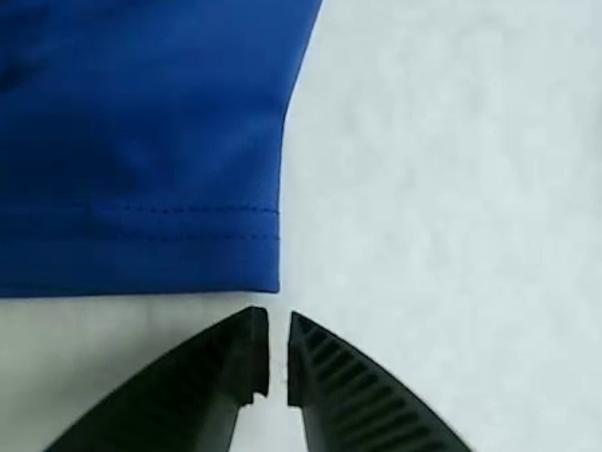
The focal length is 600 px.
How far off is the spot at column 18, row 382 from whoever took this picture?
a. 4.9 inches
b. 2.6 inches
c. 18.1 inches
d. 9.4 inches
a
How far from the camera would you say the spot at column 519, row 23 is?
a. 1.7 inches
b. 6.0 inches
c. 0.9 inches
d. 3.2 inches
b
Does the spot at column 53, row 124 fall at a range of less than 3.2 inches from the camera?
a. No
b. Yes
a
Give me the direct distance from the spot at column 18, row 382 to the spot at column 243, row 221.
a. 2.3 inches
b. 1.5 inches
c. 1.0 inches
a
Depth to the spot at column 370, row 306, please.
a. 9.8 inches
b. 3.1 inches
c. 1.7 inches
d. 5.5 inches
d
What's the range from the camera to the spot at column 481, row 401?
a. 20.2 inches
b. 5.6 inches
c. 13.2 inches
d. 8.6 inches
b
Guess how far the spot at column 243, row 221 is from the lens.
a. 43.8 inches
b. 21.5 inches
c. 10.5 inches
d. 5.2 inches
d
